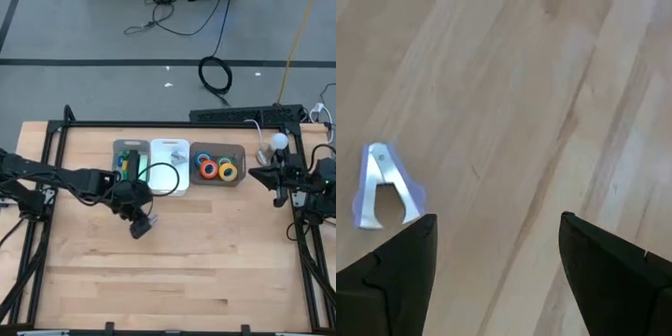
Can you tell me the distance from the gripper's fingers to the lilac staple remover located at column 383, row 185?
10.6 centimeters

